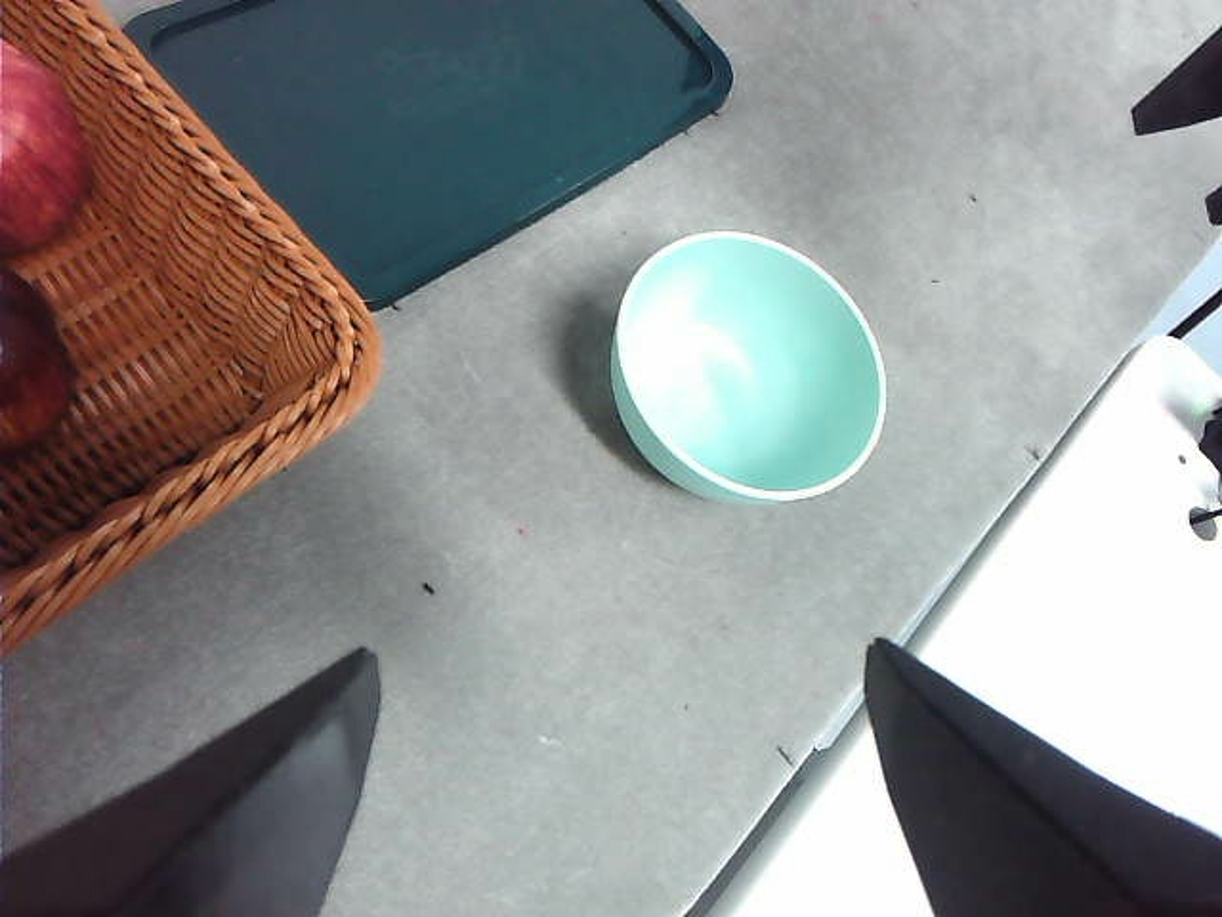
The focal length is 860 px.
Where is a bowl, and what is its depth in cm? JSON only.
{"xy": [749, 381], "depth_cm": 41.6}
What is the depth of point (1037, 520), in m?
0.437
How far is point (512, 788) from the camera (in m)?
0.318
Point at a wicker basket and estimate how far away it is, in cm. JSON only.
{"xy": [222, 344], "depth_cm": 32.9}
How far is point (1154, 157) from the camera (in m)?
0.585
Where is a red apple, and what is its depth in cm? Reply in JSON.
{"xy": [44, 176], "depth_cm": 28.1}
